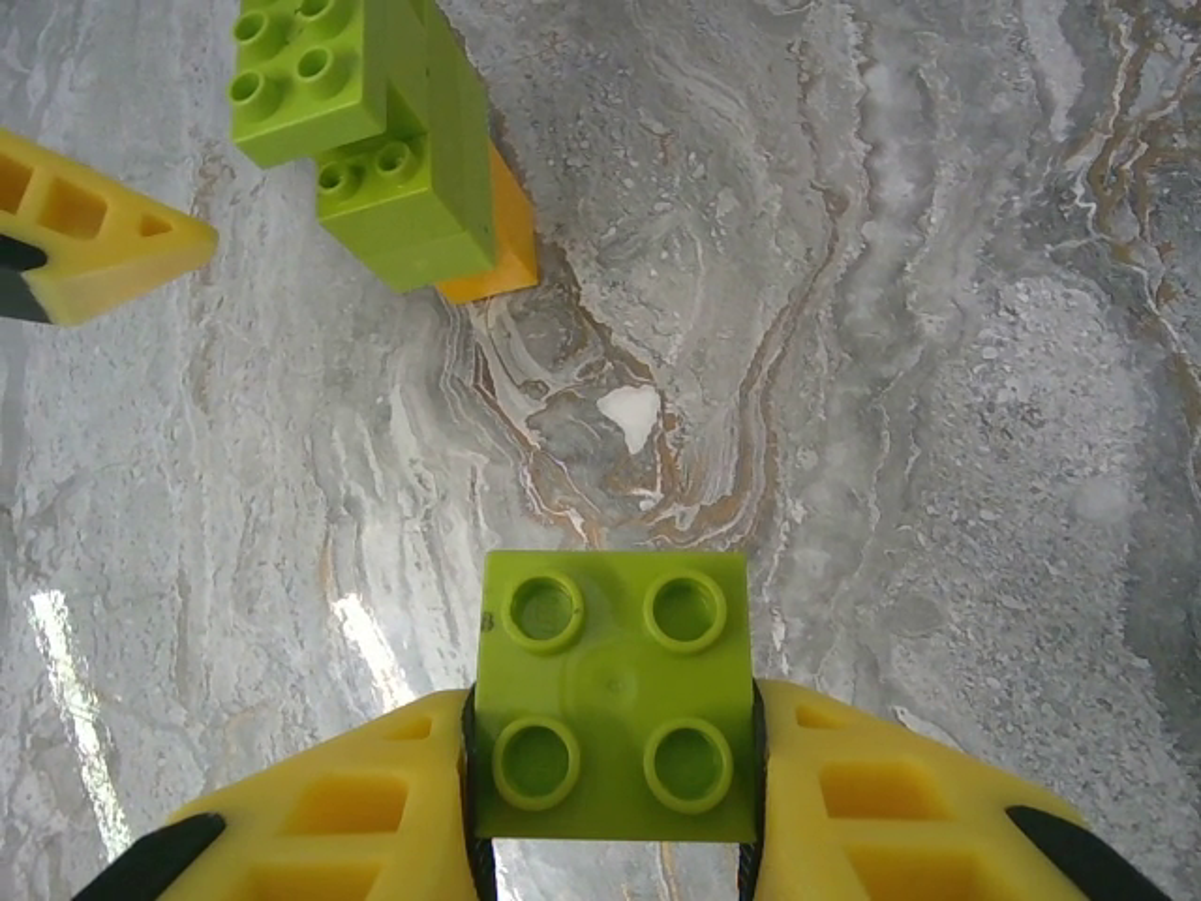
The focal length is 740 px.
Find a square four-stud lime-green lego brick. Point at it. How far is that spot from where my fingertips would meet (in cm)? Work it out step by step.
Where the fingertips would meet: pixel (611, 729), depth ≈ 9.3 cm
Square four-stud lime-green lego brick: pixel (614, 686), depth ≈ 8.2 cm
Ahead = object depth − fingertip depth = 8.2 − 9.3 = -1.1 cm
Right of the fingertips ≈ 0.0 cm
Down from the fingertips ≈ -0.9 cm
Total distance = √(ahead² + right² + down²) = √((-1.1)² + 0.0² + (-0.9)²) = 1.4 cm
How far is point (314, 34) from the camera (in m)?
0.151
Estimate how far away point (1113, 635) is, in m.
0.176
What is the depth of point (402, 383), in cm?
25.1
